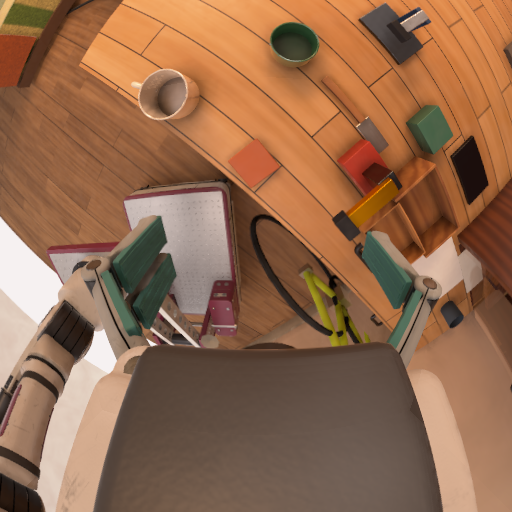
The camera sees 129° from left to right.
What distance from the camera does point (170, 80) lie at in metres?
0.316

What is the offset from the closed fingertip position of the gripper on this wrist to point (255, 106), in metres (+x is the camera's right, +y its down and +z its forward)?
(-0.007, -0.265, 0.221)

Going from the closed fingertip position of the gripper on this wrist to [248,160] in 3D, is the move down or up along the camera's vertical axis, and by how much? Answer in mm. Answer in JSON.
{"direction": "up", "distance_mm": 174}

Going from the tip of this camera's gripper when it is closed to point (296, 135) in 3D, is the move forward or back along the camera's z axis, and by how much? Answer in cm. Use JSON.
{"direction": "forward", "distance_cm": 24.8}

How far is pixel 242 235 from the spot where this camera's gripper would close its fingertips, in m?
1.197

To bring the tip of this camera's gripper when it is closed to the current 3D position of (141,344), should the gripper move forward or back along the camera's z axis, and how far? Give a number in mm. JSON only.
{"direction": "back", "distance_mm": 77}

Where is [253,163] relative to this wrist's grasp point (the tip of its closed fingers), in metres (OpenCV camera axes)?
(-0.011, -0.169, 0.275)

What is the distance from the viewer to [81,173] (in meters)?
1.094

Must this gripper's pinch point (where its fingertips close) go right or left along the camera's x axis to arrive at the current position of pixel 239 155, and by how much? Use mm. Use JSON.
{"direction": "left", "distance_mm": 37}

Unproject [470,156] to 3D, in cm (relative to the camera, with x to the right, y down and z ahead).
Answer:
(52.0, -24.1, 33.8)

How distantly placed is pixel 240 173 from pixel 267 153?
6.5 centimetres

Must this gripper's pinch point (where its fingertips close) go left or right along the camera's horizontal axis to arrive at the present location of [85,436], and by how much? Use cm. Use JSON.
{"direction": "left", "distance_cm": 3.9}

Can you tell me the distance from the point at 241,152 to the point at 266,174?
64mm

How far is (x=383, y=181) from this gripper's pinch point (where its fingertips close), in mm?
285

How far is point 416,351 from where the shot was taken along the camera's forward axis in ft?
2.689

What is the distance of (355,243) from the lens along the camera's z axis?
503mm

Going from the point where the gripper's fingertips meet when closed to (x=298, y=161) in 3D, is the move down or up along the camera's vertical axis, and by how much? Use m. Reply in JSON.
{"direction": "up", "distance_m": 0.176}

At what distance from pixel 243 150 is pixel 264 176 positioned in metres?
0.065

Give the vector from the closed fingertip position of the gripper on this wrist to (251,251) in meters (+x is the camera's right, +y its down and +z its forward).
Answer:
(-0.034, -0.021, 1.247)

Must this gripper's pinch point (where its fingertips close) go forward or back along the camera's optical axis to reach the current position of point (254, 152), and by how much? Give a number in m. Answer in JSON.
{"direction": "forward", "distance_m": 0.263}
